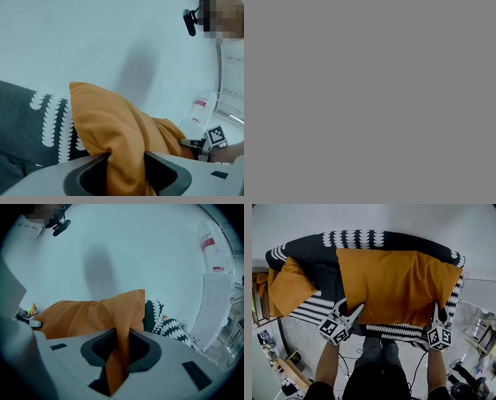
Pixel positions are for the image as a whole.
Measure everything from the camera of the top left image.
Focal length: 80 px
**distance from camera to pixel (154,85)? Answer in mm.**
491 millimetres.

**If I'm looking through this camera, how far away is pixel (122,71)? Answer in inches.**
15.2 inches.

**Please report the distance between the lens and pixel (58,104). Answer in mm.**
266 millimetres.

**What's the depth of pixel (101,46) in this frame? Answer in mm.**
325 millimetres.

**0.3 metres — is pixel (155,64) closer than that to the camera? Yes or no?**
No.

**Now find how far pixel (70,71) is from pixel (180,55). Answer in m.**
0.745 metres.

